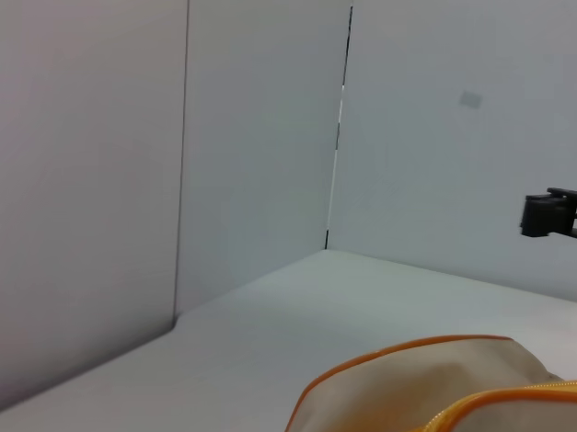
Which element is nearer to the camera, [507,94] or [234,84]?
[234,84]

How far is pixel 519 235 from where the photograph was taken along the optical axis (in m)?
0.829

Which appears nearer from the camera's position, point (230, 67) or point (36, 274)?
point (36, 274)

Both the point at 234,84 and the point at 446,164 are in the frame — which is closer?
the point at 234,84

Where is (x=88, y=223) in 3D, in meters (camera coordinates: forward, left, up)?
(0.480, 0.171, -0.007)

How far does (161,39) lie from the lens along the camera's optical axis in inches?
20.56

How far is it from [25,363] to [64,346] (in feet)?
0.127

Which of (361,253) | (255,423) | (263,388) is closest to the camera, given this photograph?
(255,423)

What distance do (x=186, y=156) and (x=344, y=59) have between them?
1.374ft

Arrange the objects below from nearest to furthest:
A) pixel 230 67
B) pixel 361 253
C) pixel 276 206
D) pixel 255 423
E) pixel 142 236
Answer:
pixel 255 423, pixel 142 236, pixel 230 67, pixel 276 206, pixel 361 253

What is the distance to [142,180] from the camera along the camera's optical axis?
0.530m

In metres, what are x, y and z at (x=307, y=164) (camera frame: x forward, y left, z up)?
(0.848, -0.029, 0.079)

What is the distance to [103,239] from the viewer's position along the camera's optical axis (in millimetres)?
498

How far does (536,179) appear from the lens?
810mm

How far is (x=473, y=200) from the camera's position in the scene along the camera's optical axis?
0.852 metres

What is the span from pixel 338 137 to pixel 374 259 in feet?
0.694

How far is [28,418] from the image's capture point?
411mm

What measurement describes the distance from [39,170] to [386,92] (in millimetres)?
597

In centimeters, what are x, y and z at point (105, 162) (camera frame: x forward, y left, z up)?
(48.5, 15.8, 4.7)

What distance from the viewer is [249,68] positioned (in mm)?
664

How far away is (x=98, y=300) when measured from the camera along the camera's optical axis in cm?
50.6

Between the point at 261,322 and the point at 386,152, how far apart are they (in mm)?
400

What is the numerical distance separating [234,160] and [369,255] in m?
0.363
